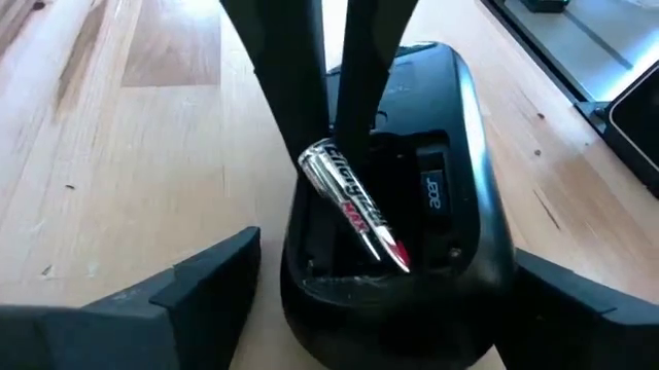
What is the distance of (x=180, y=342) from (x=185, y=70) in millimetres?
134

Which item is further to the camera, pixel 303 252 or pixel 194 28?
pixel 194 28

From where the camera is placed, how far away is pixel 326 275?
0.08m

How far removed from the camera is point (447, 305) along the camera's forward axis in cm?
6.7

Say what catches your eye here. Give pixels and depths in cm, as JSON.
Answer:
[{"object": "black computer mouse", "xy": [464, 154], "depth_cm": 8.4}]

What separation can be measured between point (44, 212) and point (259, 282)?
2.95 inches

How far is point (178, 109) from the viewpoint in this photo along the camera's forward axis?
0.14 meters

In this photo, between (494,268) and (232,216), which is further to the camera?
(232,216)

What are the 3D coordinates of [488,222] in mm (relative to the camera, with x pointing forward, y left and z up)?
(74, -35, -8)

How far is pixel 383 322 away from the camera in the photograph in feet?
0.23

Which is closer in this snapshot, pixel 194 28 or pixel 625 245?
pixel 625 245

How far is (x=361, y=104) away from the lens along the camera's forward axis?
0.09 metres

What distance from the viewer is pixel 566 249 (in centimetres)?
12.2

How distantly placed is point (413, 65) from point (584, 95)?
0.427ft

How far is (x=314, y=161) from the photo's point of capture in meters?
0.09

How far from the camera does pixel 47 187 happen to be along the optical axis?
11.3 cm

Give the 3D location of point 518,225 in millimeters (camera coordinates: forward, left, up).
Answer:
(126, -71, -14)

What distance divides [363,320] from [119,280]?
0.249 feet
